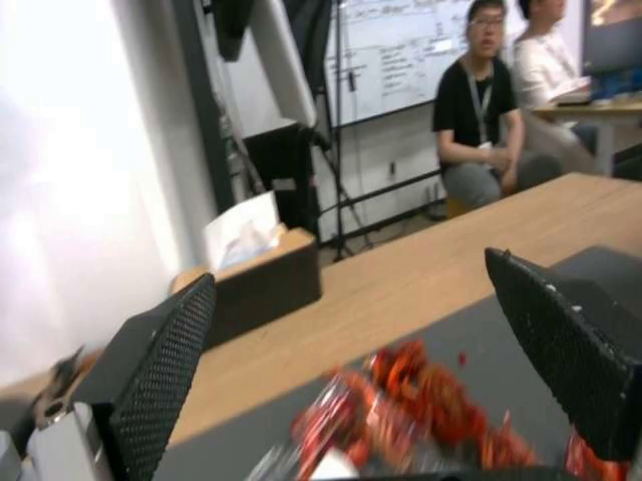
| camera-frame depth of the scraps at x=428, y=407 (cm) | 29.6 |
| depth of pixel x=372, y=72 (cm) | 239.3 |
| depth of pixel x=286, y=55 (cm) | 102.7 |
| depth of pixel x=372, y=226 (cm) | 290.5 |
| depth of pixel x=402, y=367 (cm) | 34.3 |
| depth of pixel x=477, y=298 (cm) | 45.7 |
